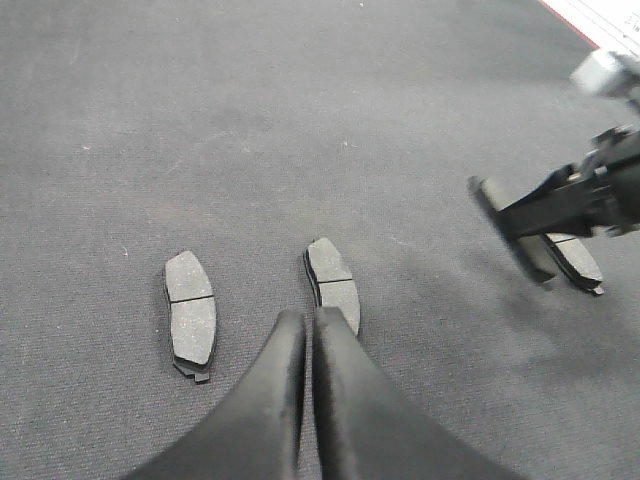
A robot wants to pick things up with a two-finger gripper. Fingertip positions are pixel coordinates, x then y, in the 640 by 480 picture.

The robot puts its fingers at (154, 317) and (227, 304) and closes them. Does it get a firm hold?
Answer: Yes

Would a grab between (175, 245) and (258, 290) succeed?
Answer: No

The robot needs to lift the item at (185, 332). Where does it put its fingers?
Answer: [[153, 314], [227, 305]]

